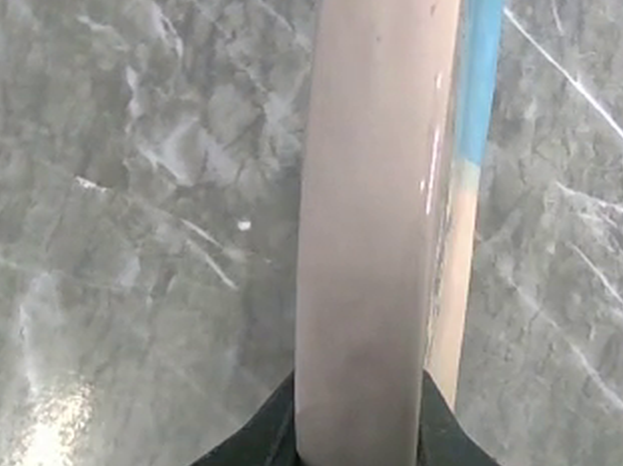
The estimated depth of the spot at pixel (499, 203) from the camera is 12.1 inches.
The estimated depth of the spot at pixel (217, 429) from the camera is 10.9 inches.
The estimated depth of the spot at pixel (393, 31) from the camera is 3.3 inches.
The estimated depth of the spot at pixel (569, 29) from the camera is 12.8 inches.
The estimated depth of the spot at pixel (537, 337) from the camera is 11.8 inches.
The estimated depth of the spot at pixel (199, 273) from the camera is 11.2 inches.
